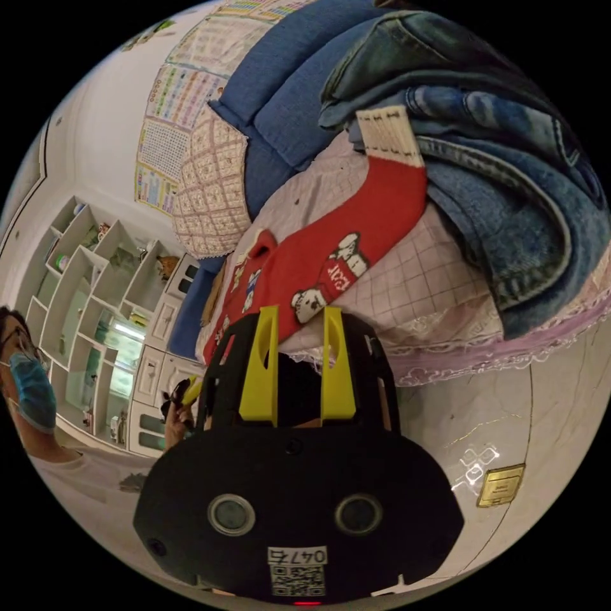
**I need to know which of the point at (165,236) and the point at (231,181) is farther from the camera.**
The point at (165,236).

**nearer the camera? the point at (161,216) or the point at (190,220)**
The point at (190,220).

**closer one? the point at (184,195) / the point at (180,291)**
The point at (184,195).

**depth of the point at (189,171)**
1.2 m.

